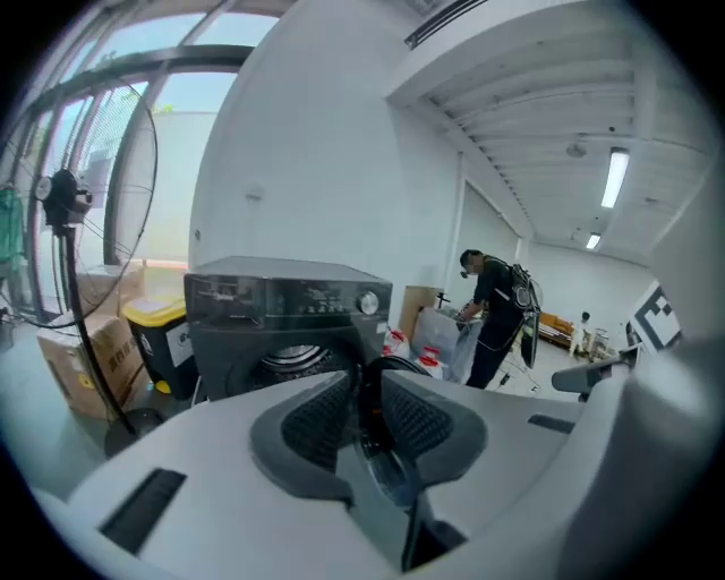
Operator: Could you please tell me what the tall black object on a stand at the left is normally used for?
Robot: It is a fan, normally used to move air and keep people cool.
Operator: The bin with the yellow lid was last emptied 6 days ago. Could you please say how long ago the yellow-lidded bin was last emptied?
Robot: 6 days ago
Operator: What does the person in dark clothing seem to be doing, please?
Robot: Handling something at a large pale bag or bin
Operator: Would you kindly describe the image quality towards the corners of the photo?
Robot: Dark, with strong fisheye distortion
Operator: Tell me how far into the scene the point at (229,255) sits, measured from the camera. (Unit: centimeters) A rough figure will do. Number only.
Robot: 87
Operator: depth from camera for the point at (488,304)
(Unit: centimeters) A rough figure will do. Number only.
Robot: 125
Operator: What distance is the machine @ (283,300) from the camera at (centimeters)? A rough figure will do. Number only.
Robot: 39
Operator: Quick one: depth of the point at (322,216) (centimeters)? A rough figure will do. Number only.
Robot: 109
